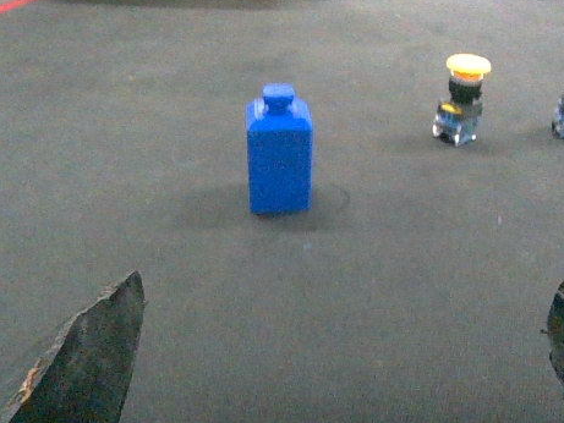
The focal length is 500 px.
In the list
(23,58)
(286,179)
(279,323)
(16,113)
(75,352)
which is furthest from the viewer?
(23,58)

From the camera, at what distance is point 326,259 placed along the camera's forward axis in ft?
1.10

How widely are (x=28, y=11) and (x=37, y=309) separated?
0.86 m

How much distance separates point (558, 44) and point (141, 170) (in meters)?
0.75

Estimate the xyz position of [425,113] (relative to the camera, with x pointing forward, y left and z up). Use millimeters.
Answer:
(543, -160, 110)

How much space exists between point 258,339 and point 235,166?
195 millimetres

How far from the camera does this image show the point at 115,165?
0.44 m

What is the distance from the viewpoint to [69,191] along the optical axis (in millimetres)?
408

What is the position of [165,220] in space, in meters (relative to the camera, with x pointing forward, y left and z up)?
(0.374, 0.086, -0.007)

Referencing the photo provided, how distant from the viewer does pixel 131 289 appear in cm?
9.9

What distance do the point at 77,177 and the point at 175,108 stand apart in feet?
0.56

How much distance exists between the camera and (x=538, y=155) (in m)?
0.46

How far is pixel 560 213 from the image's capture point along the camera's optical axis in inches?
15.03

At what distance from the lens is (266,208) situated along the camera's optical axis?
37.6 centimetres

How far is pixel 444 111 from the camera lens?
46.5 centimetres

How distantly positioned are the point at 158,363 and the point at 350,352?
0.342 feet

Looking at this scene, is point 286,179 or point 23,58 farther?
point 23,58

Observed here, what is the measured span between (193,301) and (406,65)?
531 millimetres

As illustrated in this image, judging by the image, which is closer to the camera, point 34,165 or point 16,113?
point 34,165

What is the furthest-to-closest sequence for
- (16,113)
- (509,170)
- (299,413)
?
(16,113) → (509,170) → (299,413)

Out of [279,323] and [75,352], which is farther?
[279,323]

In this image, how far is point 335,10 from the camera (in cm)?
101.7

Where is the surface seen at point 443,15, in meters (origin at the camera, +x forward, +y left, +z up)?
(0.992, -0.333, 0.406)
